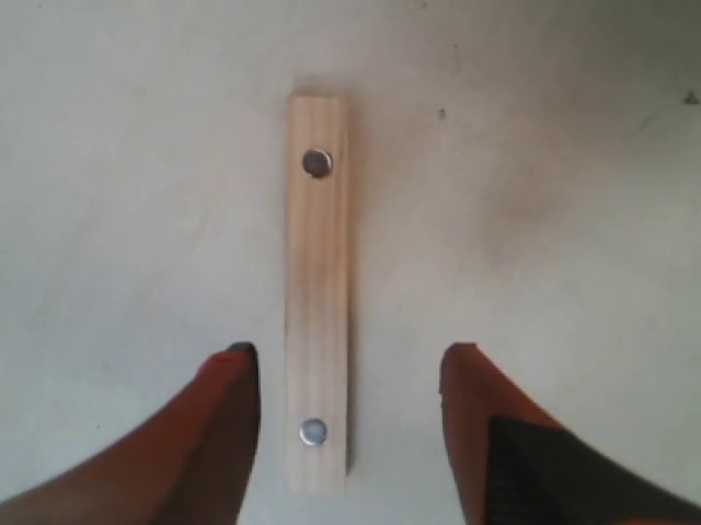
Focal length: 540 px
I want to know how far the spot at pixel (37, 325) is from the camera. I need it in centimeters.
Around 15.2 cm
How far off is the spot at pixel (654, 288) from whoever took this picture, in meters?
Around 0.159 m
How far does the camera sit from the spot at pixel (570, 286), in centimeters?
Around 15.8 cm
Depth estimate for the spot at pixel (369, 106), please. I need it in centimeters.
Around 15.4 cm
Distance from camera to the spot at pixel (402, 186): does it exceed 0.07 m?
Yes
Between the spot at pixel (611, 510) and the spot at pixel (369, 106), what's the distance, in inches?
Around 4.6 in
